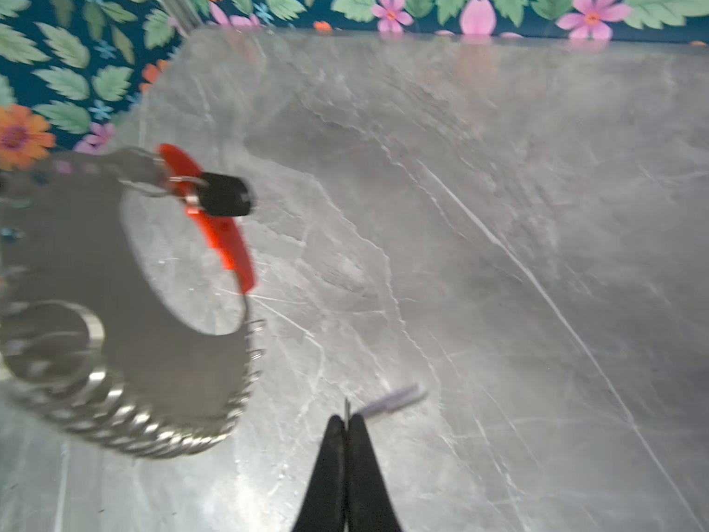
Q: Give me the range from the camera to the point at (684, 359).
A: roughly 225mm
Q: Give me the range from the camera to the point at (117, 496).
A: roughly 300mm
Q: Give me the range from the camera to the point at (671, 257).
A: roughly 248mm
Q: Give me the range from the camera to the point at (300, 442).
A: roughly 273mm
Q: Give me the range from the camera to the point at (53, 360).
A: roughly 89mm
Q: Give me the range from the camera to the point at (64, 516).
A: roughly 307mm
